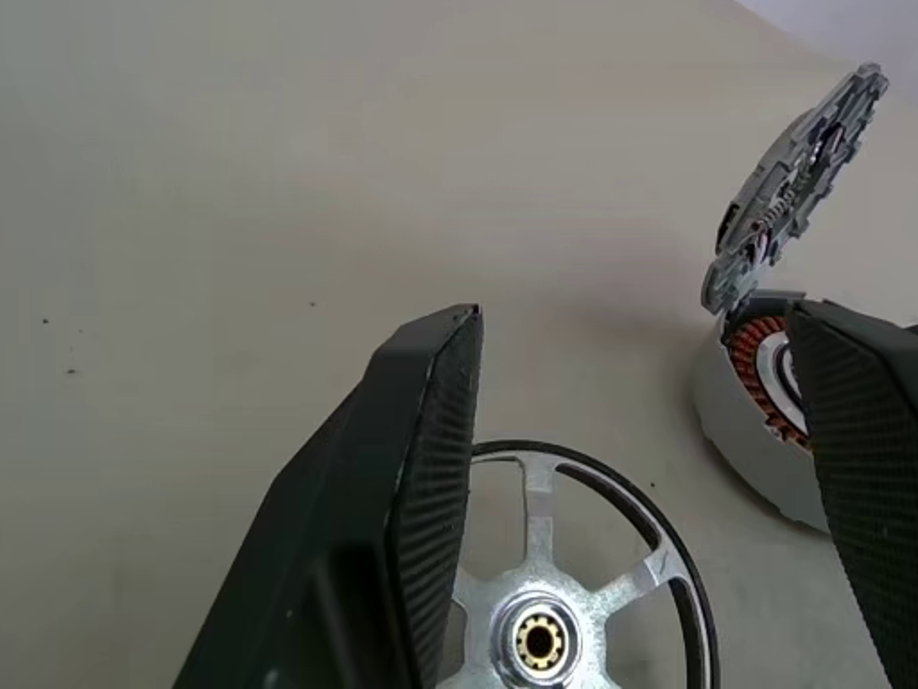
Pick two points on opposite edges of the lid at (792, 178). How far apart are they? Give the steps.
Real span ≈ 8.7 cm
Opposite edges: (706, 306), (872, 63)
Span in the image = √((872 − 706)² + (306 − 63)²) = 294 px
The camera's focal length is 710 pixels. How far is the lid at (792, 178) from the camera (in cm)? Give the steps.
Distance from the camera = focal length × real span ÷ span in the image = 710 × 8.7 ÷ 294 = 21.0 cm
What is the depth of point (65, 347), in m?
0.182
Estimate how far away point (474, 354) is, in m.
0.110
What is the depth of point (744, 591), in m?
0.198
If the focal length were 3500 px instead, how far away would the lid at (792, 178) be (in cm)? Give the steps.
Distance from the camera = focal length × real span ÷ span in the image = 3500 × 8.7 ÷ 294 = 103.6 cm
